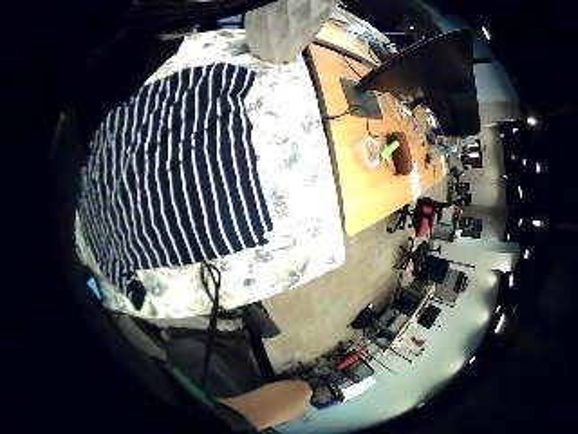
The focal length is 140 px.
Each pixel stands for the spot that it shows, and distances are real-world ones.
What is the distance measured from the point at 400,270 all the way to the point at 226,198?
2.880m

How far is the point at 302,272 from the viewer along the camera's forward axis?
331mm

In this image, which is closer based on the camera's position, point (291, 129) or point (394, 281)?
point (291, 129)

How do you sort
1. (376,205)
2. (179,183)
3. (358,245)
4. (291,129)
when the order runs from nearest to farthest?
(179,183), (291,129), (376,205), (358,245)

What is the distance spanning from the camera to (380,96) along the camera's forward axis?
19.80 inches

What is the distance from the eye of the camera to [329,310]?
4.161 ft

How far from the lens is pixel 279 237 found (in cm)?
30.4

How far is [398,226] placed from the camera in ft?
4.885

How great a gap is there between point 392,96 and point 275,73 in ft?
2.326

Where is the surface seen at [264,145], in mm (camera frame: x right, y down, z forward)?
(-57, -110, 280)

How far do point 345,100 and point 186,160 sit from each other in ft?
1.663

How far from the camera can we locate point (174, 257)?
0.656ft

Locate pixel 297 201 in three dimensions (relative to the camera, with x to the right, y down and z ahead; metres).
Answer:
(0.012, 0.009, 0.316)

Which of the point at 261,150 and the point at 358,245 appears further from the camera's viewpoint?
the point at 358,245

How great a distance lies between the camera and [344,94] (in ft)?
1.325

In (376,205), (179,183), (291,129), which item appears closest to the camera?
(179,183)

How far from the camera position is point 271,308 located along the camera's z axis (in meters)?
1.011

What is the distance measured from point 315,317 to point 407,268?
65.61 inches

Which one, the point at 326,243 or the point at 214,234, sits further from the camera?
the point at 326,243

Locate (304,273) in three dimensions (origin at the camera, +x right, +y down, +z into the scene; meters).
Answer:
(0.032, 0.197, 0.333)

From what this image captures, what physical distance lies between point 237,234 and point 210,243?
55mm

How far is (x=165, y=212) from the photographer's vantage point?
196 millimetres

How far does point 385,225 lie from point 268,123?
1.850m
